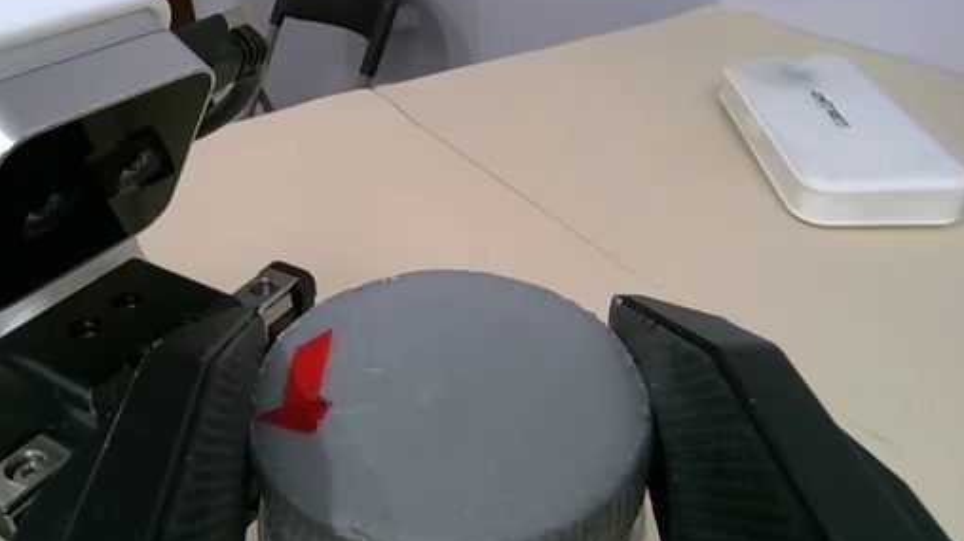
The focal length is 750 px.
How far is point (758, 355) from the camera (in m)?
0.077
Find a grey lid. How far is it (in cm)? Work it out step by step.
Position in the image: (448, 409)
Edges: (253, 441), (648, 441)
Size in pixels = 648 - 253 = 395 px
Physical size: about 4.5 cm
Depth = focal length * physical size / size in pixels = 750 * 4.5 / 395 = 8.5 cm
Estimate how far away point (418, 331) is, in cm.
9.8
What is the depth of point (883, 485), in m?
0.061
